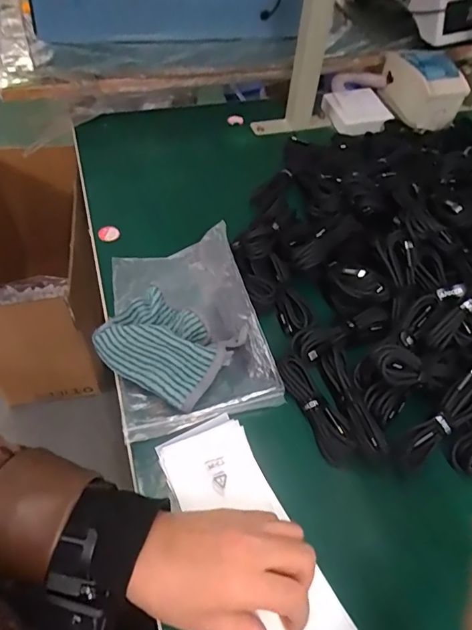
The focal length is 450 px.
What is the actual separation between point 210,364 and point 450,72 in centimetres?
61.0

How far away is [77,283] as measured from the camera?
0.961 meters

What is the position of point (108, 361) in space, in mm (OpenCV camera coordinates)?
(-119, 43, 421)

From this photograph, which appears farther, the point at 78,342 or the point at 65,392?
the point at 65,392

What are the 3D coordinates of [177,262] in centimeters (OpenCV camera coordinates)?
(-6.6, -5.9, 50.8)

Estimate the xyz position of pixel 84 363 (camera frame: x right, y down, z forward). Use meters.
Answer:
(-0.368, 0.118, 1.094)

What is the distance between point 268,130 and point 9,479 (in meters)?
0.585

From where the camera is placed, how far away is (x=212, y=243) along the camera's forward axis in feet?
1.604

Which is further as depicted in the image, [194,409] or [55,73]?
[55,73]

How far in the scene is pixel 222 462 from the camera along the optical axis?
0.380 metres

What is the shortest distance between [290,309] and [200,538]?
246mm

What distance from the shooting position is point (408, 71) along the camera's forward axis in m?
0.715

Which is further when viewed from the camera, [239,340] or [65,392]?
[65,392]

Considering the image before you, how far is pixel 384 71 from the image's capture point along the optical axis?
0.735m

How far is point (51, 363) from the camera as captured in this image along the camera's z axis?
3.480ft

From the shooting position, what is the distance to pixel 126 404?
0.408 m

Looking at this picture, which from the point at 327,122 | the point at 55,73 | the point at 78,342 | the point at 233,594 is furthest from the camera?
the point at 78,342

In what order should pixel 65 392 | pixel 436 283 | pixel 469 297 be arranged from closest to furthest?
pixel 469 297 < pixel 436 283 < pixel 65 392

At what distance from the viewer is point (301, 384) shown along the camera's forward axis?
42.0 centimetres

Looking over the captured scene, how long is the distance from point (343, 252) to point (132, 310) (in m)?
0.236

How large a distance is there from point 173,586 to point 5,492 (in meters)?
0.120

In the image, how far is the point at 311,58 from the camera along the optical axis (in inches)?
24.21

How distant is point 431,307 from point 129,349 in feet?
0.943
